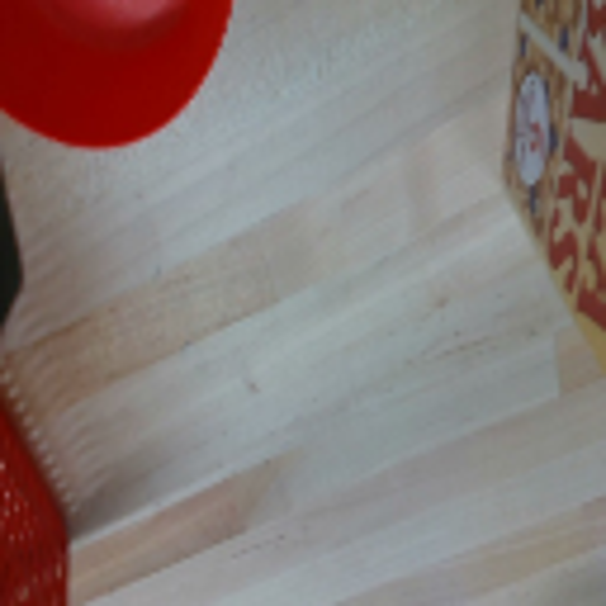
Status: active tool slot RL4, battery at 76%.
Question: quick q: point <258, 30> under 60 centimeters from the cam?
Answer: yes

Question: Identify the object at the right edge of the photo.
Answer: A printed box with red lettering.

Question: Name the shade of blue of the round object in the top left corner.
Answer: It's red, not blue.

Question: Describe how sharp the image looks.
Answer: Blurry and low resolution.

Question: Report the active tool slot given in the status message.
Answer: The active tool slot is RL4.

